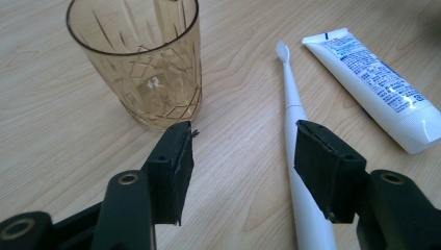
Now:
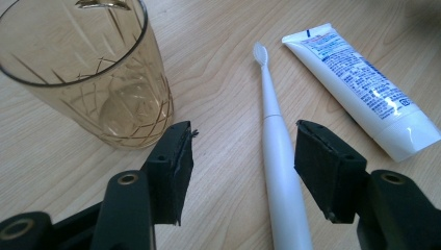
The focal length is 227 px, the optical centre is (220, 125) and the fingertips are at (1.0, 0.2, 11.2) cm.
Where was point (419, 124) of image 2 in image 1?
[432, 117]
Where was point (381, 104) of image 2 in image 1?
[396, 99]
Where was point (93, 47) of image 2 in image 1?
[135, 33]
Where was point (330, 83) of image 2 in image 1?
[347, 80]
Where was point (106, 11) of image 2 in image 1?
[154, 2]
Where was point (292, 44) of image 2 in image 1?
[312, 45]
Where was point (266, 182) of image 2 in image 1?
[288, 167]
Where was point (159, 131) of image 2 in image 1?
[189, 115]
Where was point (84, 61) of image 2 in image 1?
[126, 46]
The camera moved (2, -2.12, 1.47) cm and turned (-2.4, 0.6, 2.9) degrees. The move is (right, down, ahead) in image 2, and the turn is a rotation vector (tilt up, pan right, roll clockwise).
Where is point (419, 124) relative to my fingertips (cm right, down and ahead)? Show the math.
In image 1: (432, 117)
Lens distortion: small
With the camera's turn undone = (432, 117) rotated by (2.4, -0.6, -2.9) degrees = (427, 97)
Shift in y = 97 - 124 = -27 px
Pixels from centre = 97 - 125 = -28 px
Depth = (focal length * move down - pixels from centre * move ahead) / shift = (227 * (-2.12) - (-28) * 1.47) / (-27) = (-481.24 - (-41.16)) / (-27) = -440.08 / (-27) = 16.3 cm
Right of the camera ~ 14.5 cm
Down from the camera ~ 0.0 cm
Offset = (right, down, depth) - fingertips = (14.5, 0.0, 16.3) - (1.0, 0.2, 11.2) = (13.5, -0.2, 5.1) cm
Between the fingers? no
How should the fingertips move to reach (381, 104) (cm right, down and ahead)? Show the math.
In image 1: (396, 99)
Lens distortion: small
With the camera's turn undone = (396, 99) rotated by (2.4, -0.6, -2.9) degrees = (392, 81)
Shift in y = 81 - 104 = -23 px
Pixels from centre = 81 - 125 = -44 px
Depth = (focal length * move down - pixels from centre * move ahead) / shift = (227 * (-2.12) - (-44) * 1.47) / (-23) = (-481.24 - (-64.68)) / (-23) = -416.56 / (-23) = 18.1 cm
Right of the camera ~ 13.0 cm
Down from the camera ~ -1.6 cm
Offset = (right, down, depth) - fingertips = (13.0, -1.6, 18.1) - (1.0, 0.2, 11.2) = (12.0, -1.8, 6.9) cm
Between the fingers? no
